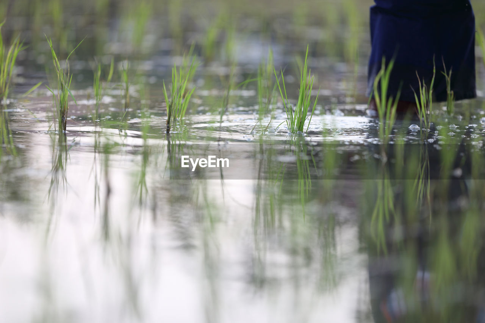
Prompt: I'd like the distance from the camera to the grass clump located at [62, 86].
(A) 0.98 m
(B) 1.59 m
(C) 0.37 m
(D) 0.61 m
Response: (B)

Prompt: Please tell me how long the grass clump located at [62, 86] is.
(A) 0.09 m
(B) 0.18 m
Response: (B)

